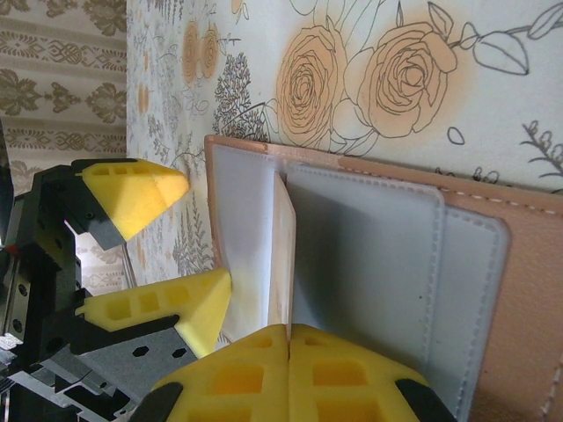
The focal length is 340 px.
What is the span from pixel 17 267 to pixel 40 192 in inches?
2.06

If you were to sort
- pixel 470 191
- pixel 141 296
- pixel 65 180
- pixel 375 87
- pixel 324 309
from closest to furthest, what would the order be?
pixel 470 191 → pixel 375 87 → pixel 324 309 → pixel 141 296 → pixel 65 180

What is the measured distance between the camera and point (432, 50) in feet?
0.24

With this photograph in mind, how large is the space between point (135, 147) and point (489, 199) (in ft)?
1.59

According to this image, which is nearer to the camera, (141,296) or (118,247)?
(141,296)

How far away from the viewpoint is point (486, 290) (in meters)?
0.07

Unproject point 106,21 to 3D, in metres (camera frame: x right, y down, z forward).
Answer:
(-0.289, -0.307, 0.550)

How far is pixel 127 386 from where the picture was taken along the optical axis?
14.0 centimetres

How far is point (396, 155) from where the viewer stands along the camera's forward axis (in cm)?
8.3

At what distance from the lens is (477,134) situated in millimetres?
66

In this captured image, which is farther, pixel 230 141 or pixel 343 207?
pixel 230 141

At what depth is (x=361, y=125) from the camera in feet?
0.30

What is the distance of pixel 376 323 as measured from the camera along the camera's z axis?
91 mm

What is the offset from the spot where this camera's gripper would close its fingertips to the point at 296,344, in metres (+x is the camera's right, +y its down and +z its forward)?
(0.002, -0.005, -0.015)

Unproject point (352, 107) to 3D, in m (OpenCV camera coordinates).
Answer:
(0.019, -0.029, 0.096)

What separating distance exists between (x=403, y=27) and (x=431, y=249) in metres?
0.05

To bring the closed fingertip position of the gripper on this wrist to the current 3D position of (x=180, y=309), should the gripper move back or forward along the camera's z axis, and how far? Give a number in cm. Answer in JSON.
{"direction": "forward", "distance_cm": 4.8}

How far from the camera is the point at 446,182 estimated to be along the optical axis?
0.07 m

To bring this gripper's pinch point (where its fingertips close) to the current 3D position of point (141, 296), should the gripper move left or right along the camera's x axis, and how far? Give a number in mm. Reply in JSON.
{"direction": "left", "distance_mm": 61}

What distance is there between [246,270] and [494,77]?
12.2cm

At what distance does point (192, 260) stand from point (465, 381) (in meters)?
0.20

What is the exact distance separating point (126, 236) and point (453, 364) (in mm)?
223

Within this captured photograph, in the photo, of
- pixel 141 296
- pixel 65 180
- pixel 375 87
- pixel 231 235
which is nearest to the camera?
pixel 375 87

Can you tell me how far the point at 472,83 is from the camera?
0.217ft

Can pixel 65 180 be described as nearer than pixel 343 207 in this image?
No

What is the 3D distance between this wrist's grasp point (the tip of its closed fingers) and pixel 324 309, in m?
0.02

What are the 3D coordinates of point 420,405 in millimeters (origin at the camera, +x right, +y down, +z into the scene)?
(22, 32, 55)
